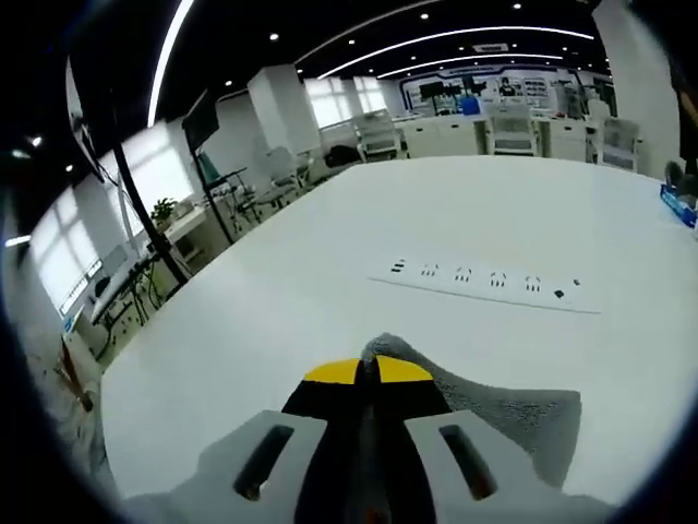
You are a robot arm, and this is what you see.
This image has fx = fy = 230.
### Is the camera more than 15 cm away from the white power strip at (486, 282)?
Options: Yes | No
Yes

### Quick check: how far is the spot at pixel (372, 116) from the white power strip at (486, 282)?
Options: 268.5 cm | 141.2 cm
268.5 cm

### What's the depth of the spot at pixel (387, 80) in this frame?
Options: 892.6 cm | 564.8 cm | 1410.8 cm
564.8 cm

